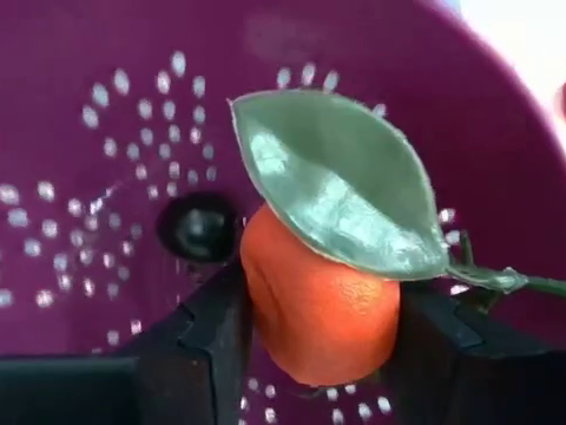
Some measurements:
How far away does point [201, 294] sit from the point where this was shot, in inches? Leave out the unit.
3.1

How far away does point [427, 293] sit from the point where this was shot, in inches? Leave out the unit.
3.2

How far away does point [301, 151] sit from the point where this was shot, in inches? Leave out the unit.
2.9

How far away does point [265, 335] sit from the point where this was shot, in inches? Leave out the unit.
3.5

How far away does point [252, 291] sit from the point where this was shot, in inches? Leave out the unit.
3.5

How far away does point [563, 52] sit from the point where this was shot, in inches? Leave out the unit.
11.3

